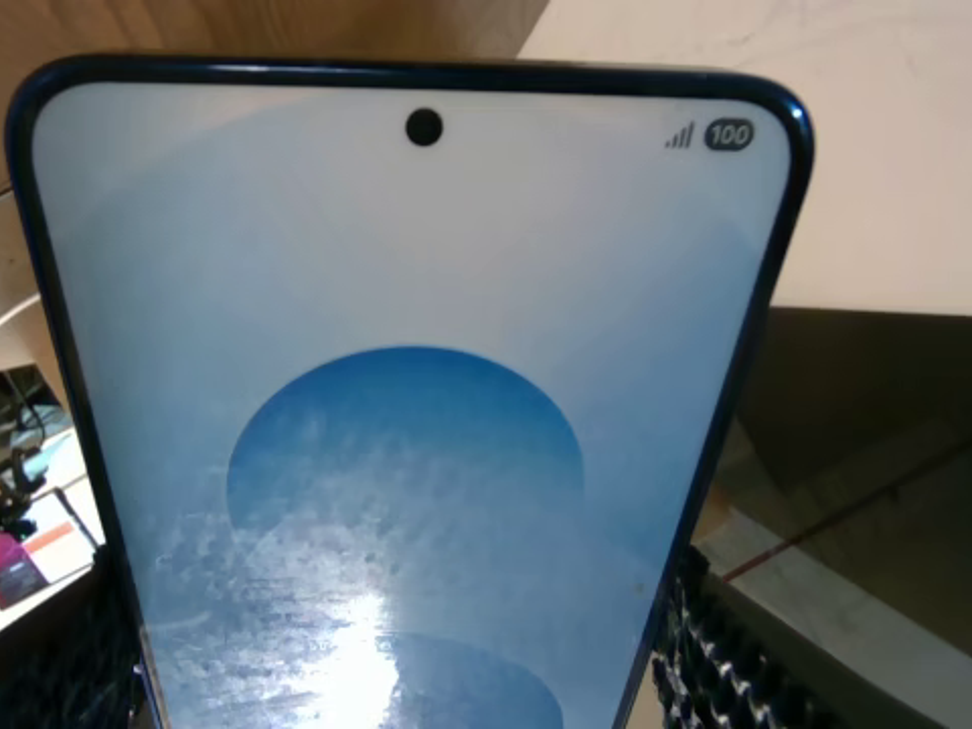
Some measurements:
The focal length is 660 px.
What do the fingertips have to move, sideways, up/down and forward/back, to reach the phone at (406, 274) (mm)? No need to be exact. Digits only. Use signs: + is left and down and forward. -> [-1, -52, -9]
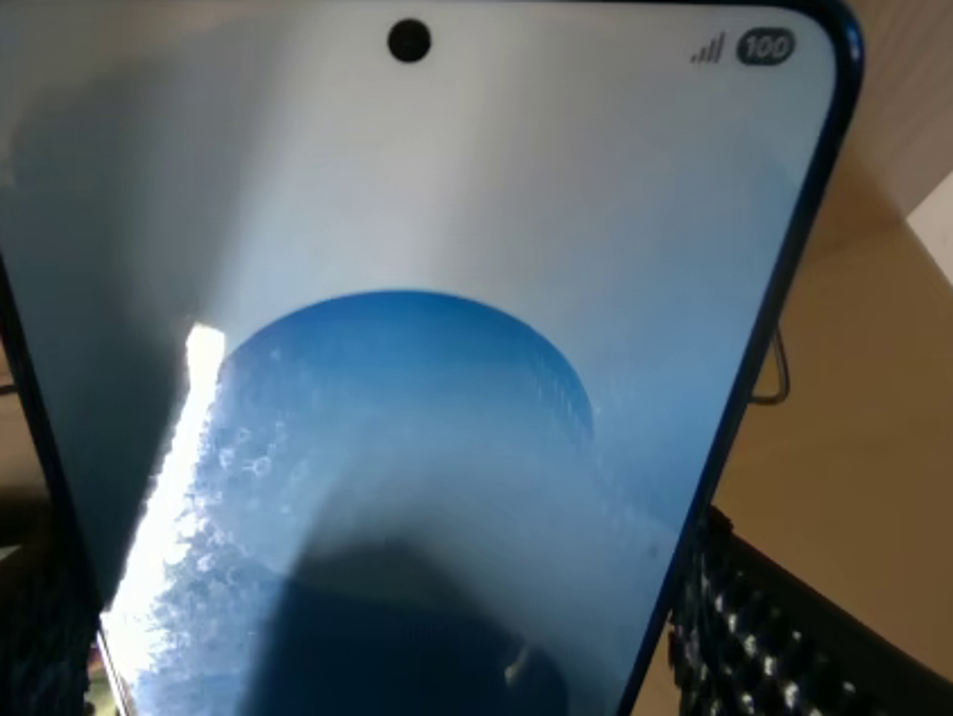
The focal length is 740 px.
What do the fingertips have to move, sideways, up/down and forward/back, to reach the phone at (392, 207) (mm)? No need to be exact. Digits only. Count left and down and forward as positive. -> [-1, -51, -7]
